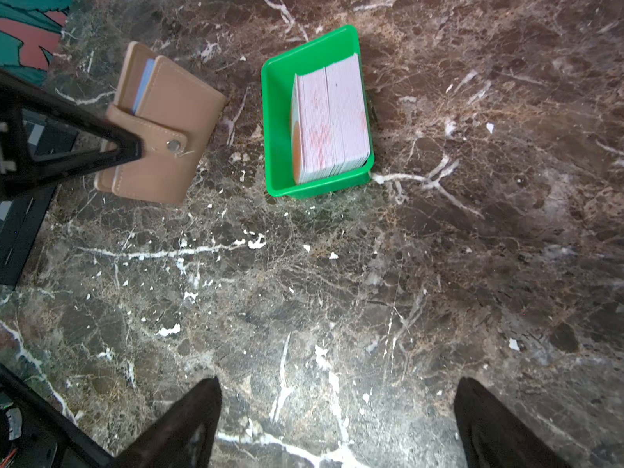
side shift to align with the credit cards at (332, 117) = 0.4 cm left
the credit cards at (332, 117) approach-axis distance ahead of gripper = 17.0 cm
